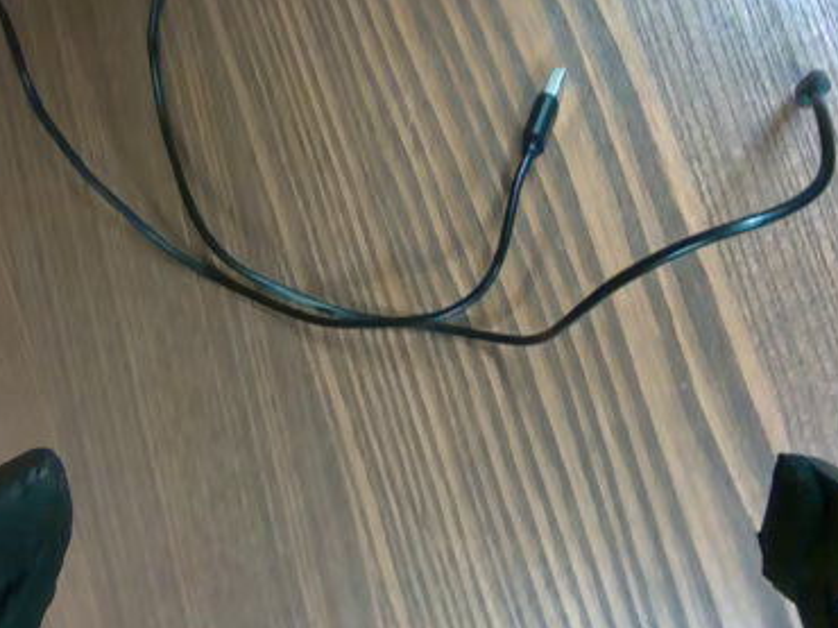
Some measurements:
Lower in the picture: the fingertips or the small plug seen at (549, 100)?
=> The fingertips
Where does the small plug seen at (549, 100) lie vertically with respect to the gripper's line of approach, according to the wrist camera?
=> Up by 0.002 m
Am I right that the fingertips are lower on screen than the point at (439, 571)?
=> No
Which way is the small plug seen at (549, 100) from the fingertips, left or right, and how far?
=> Right by 0.042 m
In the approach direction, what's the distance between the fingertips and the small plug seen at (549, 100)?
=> About 0.182 m
